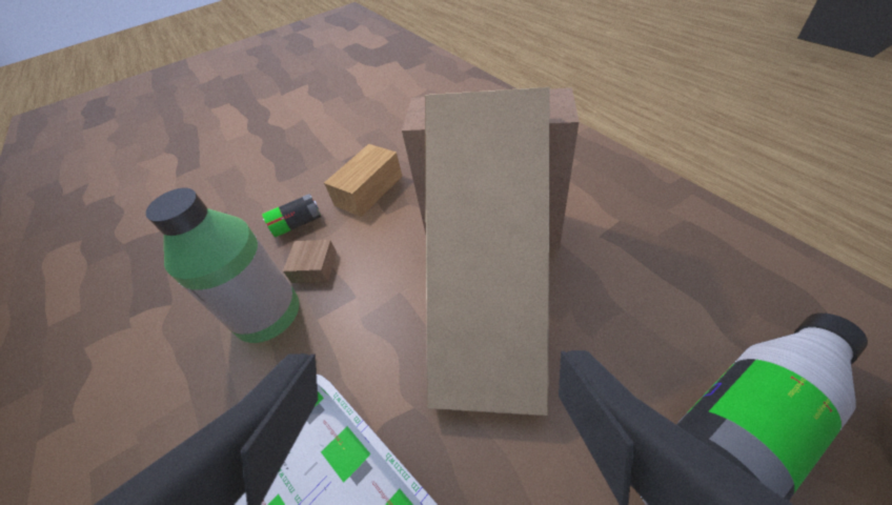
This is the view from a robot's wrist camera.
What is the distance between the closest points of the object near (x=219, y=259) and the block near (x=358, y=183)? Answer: 0.100 m
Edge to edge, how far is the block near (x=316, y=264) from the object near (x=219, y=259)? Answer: 0.004 m
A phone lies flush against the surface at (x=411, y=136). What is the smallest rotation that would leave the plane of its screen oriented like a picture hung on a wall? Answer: 1°
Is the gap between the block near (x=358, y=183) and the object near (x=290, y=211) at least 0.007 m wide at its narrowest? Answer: Yes
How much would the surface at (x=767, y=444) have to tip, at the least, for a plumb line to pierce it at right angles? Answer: 9°
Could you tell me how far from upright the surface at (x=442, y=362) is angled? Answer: 48°
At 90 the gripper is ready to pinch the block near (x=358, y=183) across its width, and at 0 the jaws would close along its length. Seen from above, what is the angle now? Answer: 57°
